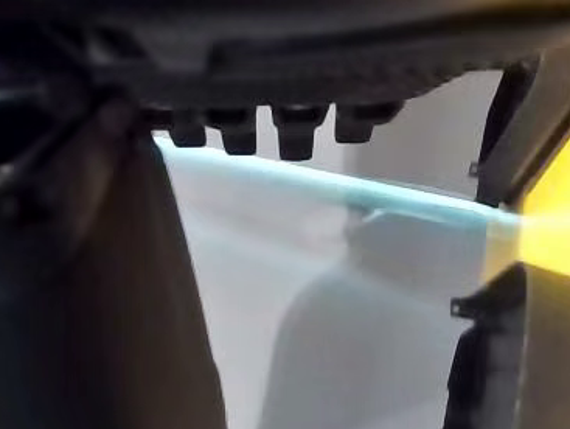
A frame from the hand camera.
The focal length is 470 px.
Input: What is the Euclidean distance between the spot at pixel (347, 36) and the spot at pixel (83, 386)? (Unit: cm)
Output: 6 centimeters
Input: Depth reading at the spot at pixel (176, 397)? (Unit: cm)
Output: 8 centimeters
Input: I'd like to know which is nearer the camera: the spot at pixel (508, 345) or the spot at pixel (83, 386).
Output: the spot at pixel (83, 386)
Input: How much distance lies between the spot at pixel (132, 156) and the spot at pixel (176, 397), point to point? (Unit: cm)
Output: 4 centimeters
Input: depth from camera for the spot at pixel (165, 376)
(Unit: cm)
Output: 7 centimeters
